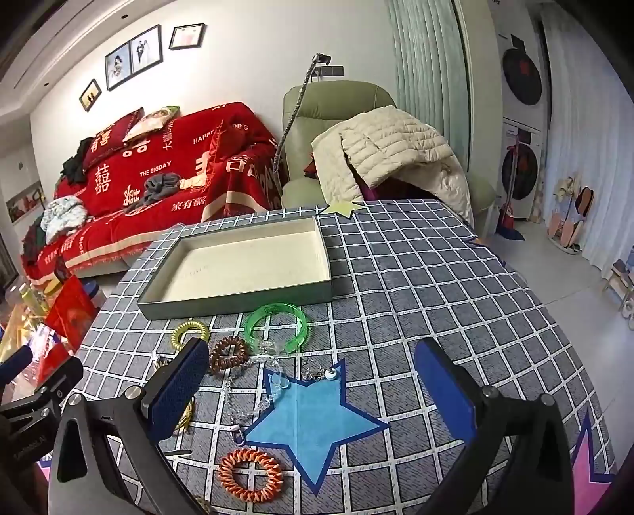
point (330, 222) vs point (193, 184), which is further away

point (193, 184)

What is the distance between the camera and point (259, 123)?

~147.3 centimetres

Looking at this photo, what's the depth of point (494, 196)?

~85.2 centimetres

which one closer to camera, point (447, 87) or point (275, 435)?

point (275, 435)

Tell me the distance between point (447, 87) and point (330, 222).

~118.3 centimetres

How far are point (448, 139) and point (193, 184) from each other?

~156.3 centimetres

